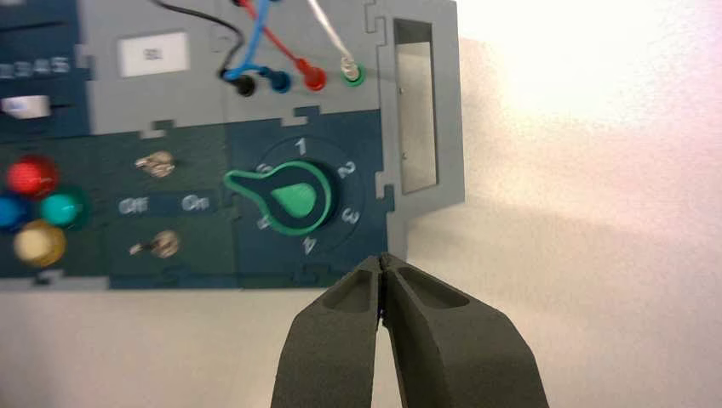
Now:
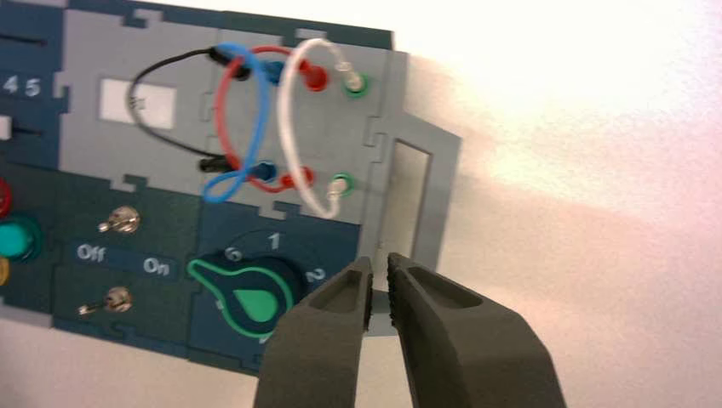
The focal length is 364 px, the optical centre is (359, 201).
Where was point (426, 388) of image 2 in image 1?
on the gripper
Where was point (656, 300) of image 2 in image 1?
[678, 252]
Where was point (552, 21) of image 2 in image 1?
out of view
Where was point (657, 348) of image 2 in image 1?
[683, 303]
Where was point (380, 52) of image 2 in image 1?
out of view
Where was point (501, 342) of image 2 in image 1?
on the gripper
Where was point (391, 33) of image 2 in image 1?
out of view
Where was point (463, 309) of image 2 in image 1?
on the gripper
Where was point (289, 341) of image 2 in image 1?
on the gripper
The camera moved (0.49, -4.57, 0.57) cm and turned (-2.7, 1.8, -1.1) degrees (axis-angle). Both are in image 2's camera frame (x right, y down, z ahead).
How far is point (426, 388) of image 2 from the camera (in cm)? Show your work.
Same point in image 1: it moves with the camera, so can't triangulate
Depth by eye ≈ 10.0 cm
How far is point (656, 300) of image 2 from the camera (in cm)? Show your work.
Same point in image 1: (678, 252)
Lens distortion: small
Without the rotation = (678, 252) rotated by (2.7, -1.8, 1.1) degrees = (656, 239)
Parallax in y = 239 - 300 = -61 px
Pixels from centre = 239 - 201 = 38 px
Depth = (focal length · move down - pixels from centre · move ahead) / parallax = (364 · (-4.57) - 38 · 0.57) / (-61) = (-1663.48 - 21.66) / (-61) = -1685.14 / (-61) = 27.6 cm
